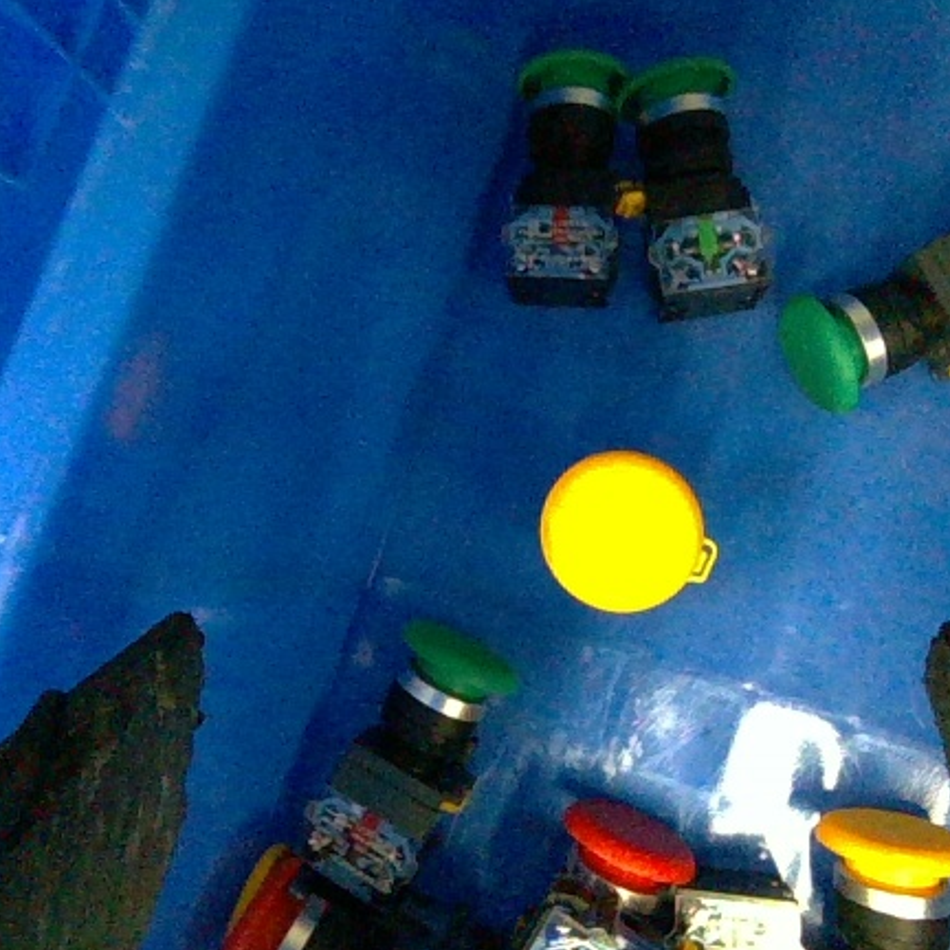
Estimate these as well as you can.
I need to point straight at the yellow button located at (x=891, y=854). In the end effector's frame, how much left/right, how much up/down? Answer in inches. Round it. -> The gripper should go 4 in right and 5 in down.
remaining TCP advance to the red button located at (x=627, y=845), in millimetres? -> Still 71 mm.
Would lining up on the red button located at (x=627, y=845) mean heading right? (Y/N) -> Y
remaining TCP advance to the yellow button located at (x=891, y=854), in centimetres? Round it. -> Close to 6 cm.
